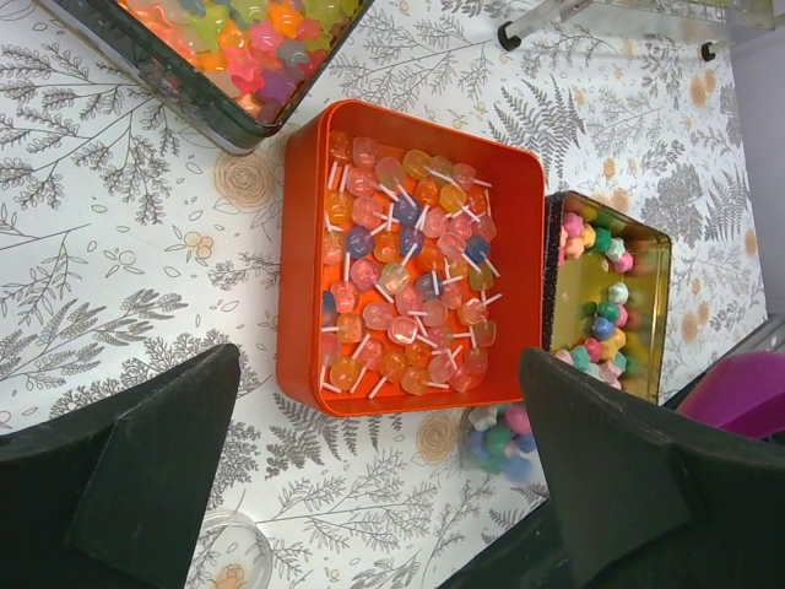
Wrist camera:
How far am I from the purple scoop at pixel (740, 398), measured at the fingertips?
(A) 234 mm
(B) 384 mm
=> (A) 234 mm
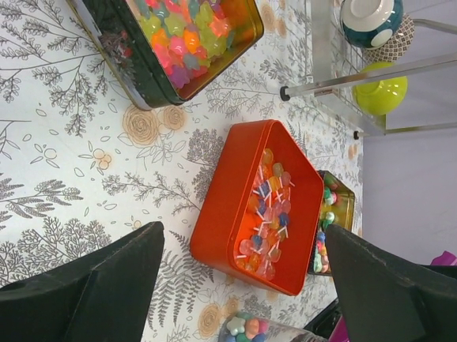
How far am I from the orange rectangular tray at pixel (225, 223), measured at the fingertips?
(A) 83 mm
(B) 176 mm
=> (B) 176 mm
